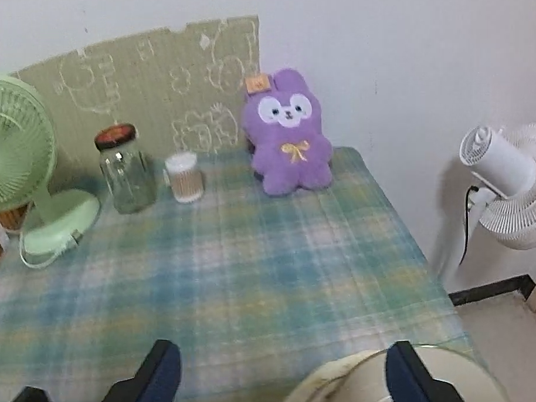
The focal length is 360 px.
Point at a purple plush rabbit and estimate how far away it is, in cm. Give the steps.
Position in the image: (279, 117)
Opposite edges: (250, 140), (320, 124)
Size in the image = sqrt((320 - 250)^2 + (140 - 124)^2) = 72 px
Actual size: about 12.1 cm
Distance = focal length * actual size / size in the image = 360 * 12.1 / 72 = 60.5 cm
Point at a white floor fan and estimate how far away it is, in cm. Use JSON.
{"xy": [526, 199], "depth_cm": 60.5}
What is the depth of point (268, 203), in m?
0.58
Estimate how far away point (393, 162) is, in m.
0.78
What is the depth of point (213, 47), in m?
0.55
